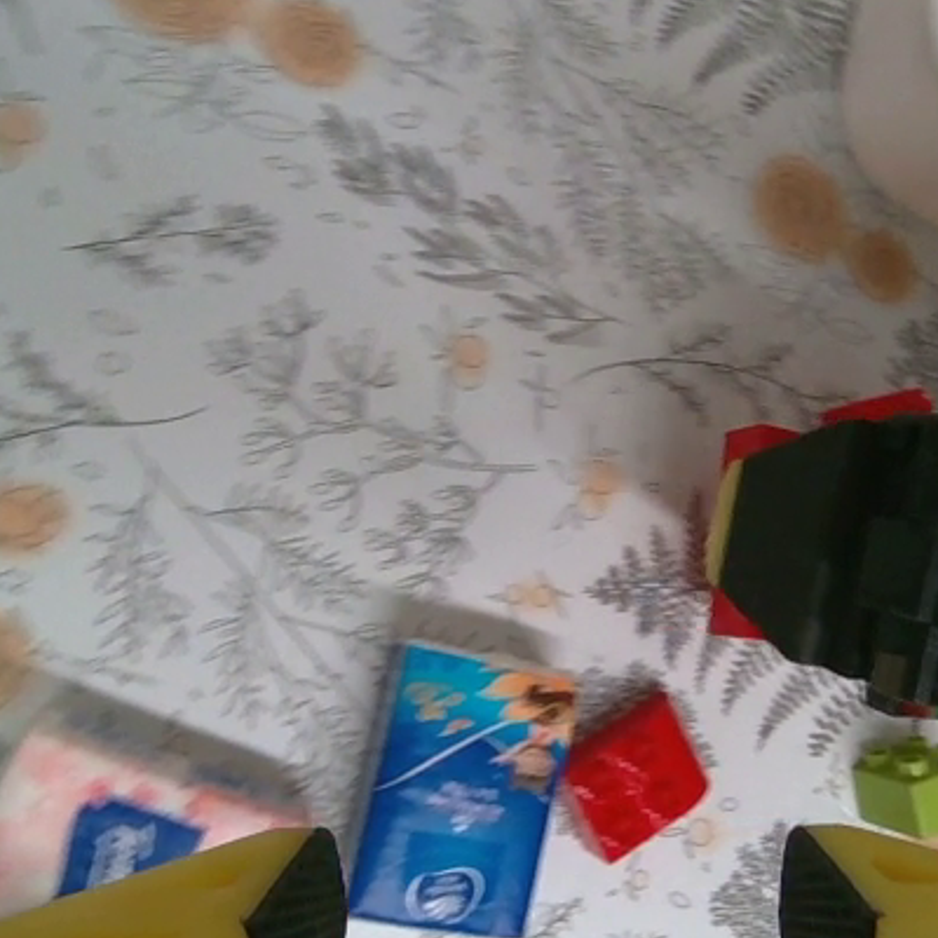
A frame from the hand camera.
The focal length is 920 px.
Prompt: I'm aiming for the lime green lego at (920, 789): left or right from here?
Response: right

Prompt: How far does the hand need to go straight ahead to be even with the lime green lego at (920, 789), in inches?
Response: 6.3 in

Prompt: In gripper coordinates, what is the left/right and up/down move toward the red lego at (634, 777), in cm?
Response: 2.4 cm right, then 11.4 cm down

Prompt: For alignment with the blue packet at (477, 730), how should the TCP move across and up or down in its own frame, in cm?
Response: 2.1 cm left, then 8.5 cm down

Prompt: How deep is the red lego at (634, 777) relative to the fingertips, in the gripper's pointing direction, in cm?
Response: 14.6 cm

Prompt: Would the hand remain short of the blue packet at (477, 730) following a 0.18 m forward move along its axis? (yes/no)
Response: no

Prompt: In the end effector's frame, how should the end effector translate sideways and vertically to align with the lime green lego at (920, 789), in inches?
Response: 4.7 in right, then 5.2 in down

